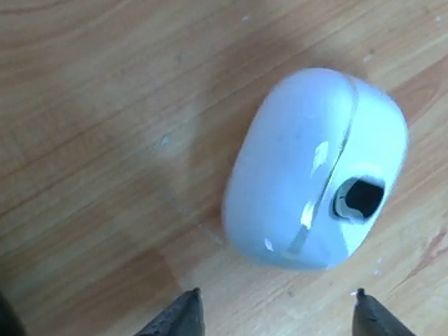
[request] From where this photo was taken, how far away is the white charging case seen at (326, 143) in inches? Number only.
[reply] 4.8
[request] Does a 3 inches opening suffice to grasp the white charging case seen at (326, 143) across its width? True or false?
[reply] True.
